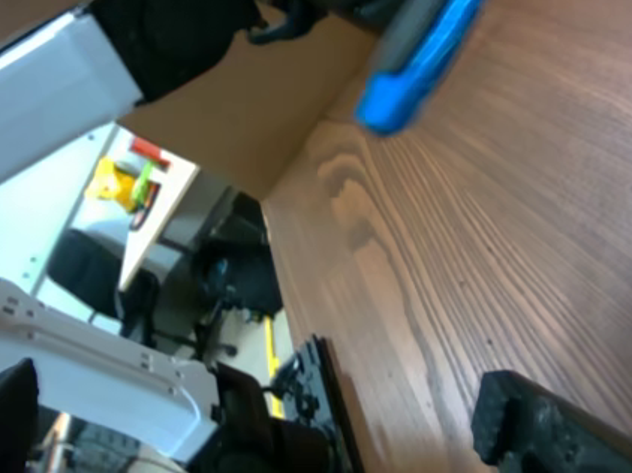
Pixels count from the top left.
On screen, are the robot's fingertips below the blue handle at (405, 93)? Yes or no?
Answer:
Yes
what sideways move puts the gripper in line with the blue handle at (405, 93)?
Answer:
3.7 centimeters right
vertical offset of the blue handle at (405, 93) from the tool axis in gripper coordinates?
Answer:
4.7 centimeters up
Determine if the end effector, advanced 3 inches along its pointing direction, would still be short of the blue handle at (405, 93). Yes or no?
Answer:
No
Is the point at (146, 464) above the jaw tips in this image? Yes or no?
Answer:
No
